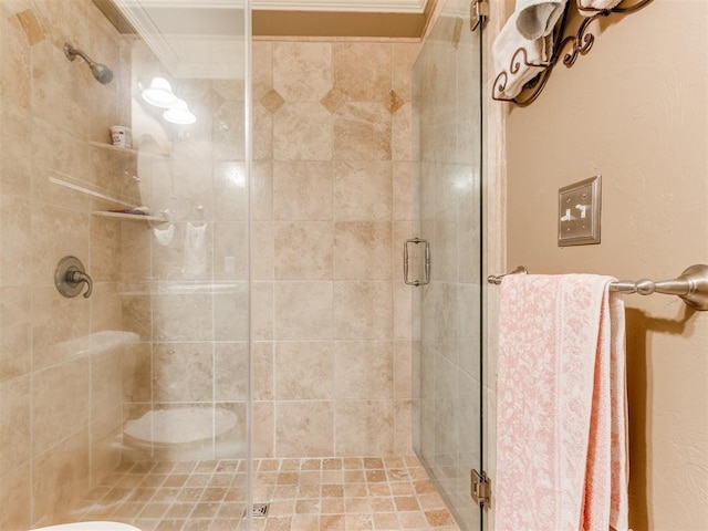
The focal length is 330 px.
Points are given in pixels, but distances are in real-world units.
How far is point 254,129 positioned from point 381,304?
1173mm

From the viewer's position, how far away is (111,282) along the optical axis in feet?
3.92

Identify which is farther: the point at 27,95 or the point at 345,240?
the point at 345,240

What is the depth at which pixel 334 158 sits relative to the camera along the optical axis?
180 centimetres

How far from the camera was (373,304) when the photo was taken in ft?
5.97

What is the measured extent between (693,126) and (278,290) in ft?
5.37

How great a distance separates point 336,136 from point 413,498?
1787mm

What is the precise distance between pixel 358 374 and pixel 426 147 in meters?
1.24

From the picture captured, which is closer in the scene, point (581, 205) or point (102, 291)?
point (581, 205)

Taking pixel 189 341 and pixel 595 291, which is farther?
pixel 189 341

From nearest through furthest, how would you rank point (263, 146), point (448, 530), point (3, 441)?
1. point (3, 441)
2. point (448, 530)
3. point (263, 146)

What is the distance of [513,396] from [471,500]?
72cm

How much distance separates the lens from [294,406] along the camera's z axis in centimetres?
179

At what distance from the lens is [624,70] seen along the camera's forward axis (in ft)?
1.90

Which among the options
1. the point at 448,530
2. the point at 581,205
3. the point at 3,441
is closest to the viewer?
the point at 581,205

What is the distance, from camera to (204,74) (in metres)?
1.13

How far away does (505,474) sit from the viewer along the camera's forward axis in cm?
74

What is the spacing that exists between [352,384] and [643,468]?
138 centimetres

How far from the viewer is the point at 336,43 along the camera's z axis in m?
1.80

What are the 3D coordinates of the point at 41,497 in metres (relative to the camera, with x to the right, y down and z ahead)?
(-0.98, 0.73, 1.04)

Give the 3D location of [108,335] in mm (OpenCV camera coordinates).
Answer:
(-893, 256, 1205)

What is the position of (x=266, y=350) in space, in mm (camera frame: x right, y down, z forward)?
(-476, 458, 1790)

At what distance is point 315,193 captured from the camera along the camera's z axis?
1.80 meters
